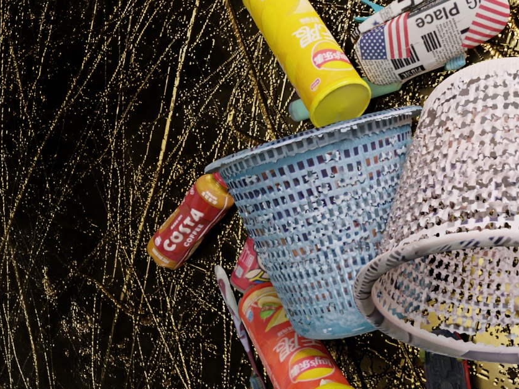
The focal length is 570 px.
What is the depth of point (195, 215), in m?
0.75
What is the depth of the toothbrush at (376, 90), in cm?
65.4
